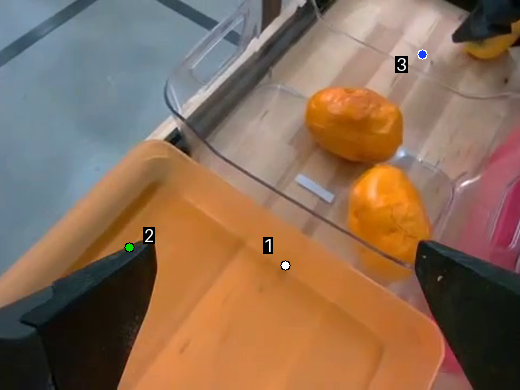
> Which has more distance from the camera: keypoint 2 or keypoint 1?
keypoint 1
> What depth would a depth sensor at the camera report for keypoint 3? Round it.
0.43m
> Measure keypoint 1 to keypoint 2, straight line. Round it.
0.21m
